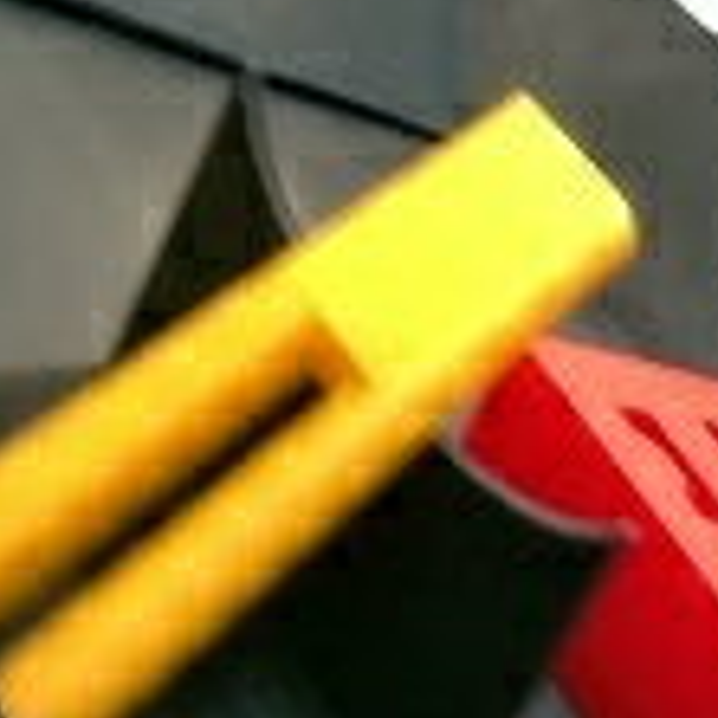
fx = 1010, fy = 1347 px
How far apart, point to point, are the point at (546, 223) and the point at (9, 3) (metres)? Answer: About 0.252 m, straight-line.
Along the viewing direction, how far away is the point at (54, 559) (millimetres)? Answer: 179 mm.
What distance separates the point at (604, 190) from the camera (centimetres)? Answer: That's 22.9 cm.
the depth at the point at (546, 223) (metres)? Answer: Looks like 0.222 m.
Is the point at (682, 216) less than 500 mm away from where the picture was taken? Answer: no
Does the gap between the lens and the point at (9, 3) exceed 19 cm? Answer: yes
